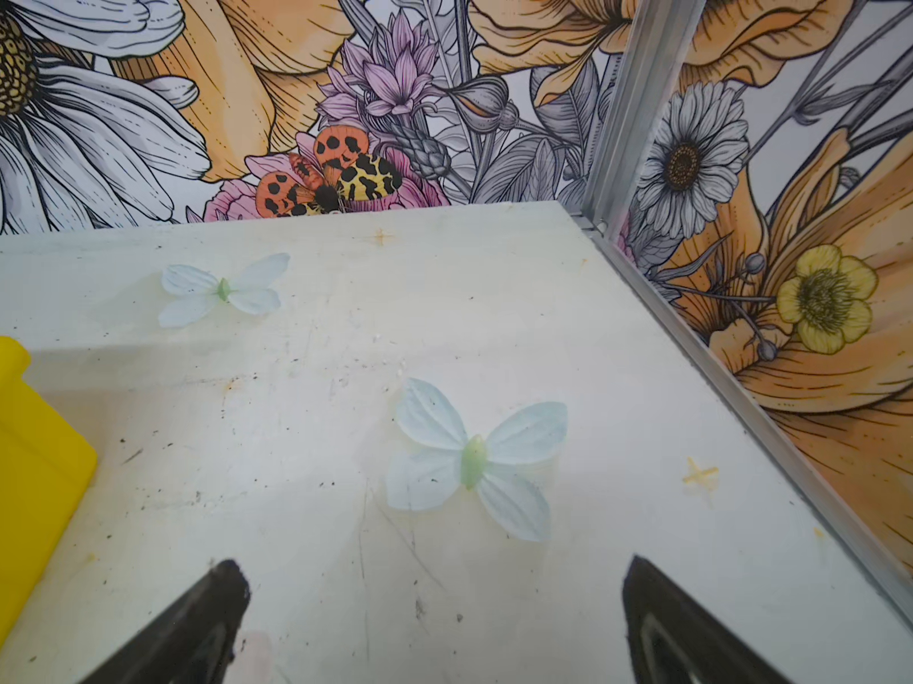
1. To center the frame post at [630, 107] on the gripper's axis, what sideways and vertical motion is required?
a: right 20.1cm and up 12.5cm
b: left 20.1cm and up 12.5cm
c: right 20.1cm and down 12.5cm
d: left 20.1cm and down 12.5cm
a: right 20.1cm and up 12.5cm
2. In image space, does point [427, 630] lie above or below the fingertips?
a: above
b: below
b: below
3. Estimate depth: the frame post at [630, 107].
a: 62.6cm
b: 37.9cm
b: 37.9cm
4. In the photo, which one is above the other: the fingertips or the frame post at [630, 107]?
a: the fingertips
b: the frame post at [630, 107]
b: the frame post at [630, 107]
